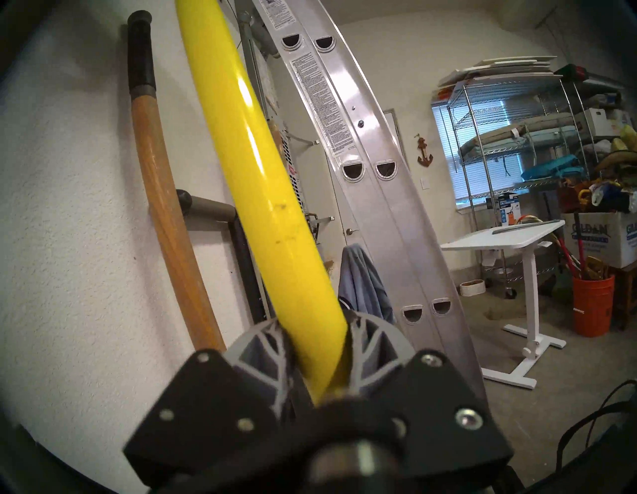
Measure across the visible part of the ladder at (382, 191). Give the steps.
Physical span ≈ 13.2 cm
Opposite edges: (350, 207), (411, 179)
Apparent span = sqrt((411 - 350)^2 + (207 - 179)^2) = 67 px
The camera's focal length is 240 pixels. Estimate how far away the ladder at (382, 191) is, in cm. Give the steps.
Depth = focal length * physical span / apparent span = 240 * 13.2 / 67 = 47.3 cm
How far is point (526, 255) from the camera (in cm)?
110.0
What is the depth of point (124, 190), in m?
0.270
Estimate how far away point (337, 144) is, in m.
0.446
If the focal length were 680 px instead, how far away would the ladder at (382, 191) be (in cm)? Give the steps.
Depth = focal length * physical span / apparent span = 680 * 13.2 / 67 = 134.0 cm
